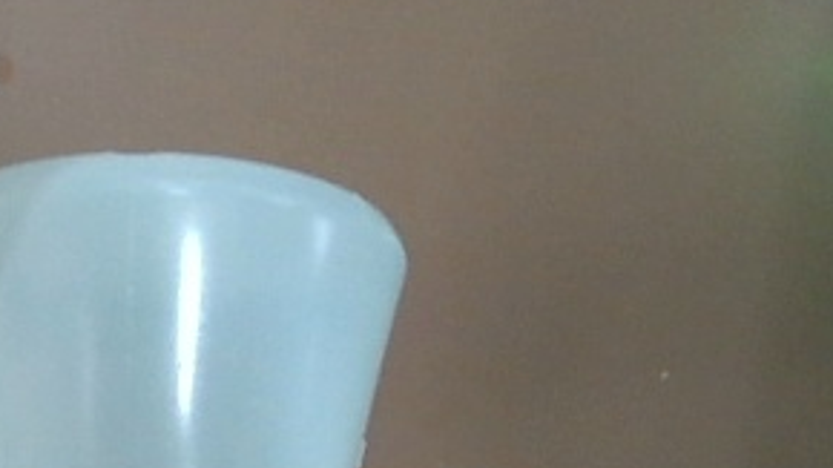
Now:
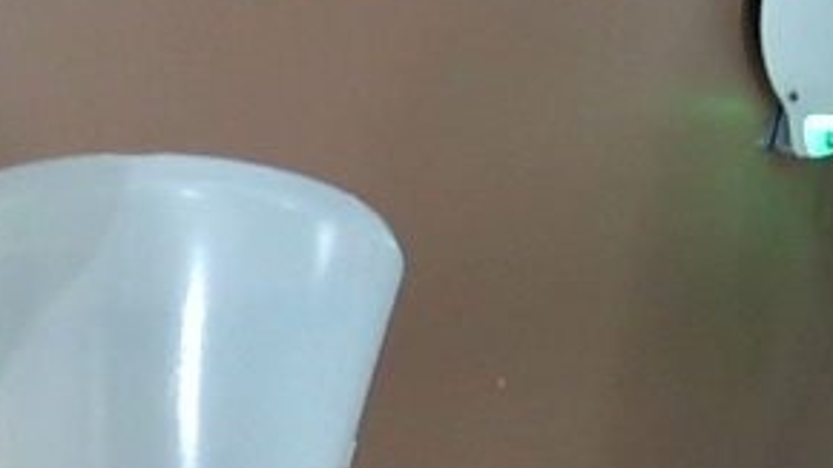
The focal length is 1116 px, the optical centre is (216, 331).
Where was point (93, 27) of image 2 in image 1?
[231, 17]
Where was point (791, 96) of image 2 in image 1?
out of view
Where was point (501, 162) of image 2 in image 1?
[656, 138]
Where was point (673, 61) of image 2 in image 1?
out of view
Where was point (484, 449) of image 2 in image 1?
[648, 447]
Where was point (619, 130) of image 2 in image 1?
[778, 98]
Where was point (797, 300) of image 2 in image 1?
out of view
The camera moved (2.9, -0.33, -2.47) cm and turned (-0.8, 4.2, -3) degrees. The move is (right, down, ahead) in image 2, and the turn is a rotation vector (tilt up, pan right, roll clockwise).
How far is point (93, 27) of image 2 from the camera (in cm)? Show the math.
Match in image 1: (231, 17)
Lens distortion: small
Without the rotation = (231, 17) rotated by (0.8, -4.2, 3) degrees = (166, -1)
Disparity in x = 166 − 93 = 73 px
Pixels from centre = 166 − 216 = -50 px
Depth = (focal length × move right − pixels from centre × move ahead) ÷ disparity = (1116 × 2.9 − (-50) × (-2.47)) ÷ 73 = (3236.4 − 123.5) ÷ 73 = 3112.9 ÷ 73 = 42.6 cm
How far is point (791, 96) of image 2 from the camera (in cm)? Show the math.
Match in image 1: out of view, so can't triangulate
Depth by eye ≈ 60.3 cm
